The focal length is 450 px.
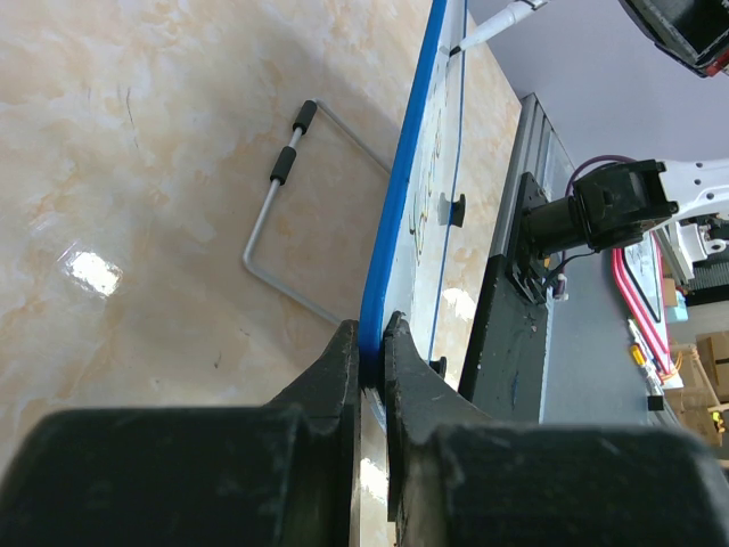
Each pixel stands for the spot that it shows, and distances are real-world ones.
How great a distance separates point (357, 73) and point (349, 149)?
0.269ft

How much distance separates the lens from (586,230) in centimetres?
49.1

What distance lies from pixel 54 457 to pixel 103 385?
0.18m

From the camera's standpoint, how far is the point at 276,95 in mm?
301

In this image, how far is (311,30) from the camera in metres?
0.35

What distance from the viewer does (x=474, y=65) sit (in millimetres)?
587

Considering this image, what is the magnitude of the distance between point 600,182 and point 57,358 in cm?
48.6

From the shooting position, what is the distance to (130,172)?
21.4 cm

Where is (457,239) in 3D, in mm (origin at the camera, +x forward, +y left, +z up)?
(442, -86, 34)

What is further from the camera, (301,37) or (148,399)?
(301,37)

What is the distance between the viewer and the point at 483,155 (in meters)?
0.54

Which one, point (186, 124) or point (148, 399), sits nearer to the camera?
point (148, 399)

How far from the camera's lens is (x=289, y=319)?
0.870 ft

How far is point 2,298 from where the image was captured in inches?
6.59

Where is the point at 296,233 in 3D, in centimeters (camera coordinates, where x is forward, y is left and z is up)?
(28.6, 4.7, 2.6)

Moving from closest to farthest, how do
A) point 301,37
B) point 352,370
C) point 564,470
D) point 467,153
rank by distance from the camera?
point 564,470, point 352,370, point 301,37, point 467,153

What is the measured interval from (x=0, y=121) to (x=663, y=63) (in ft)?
2.56
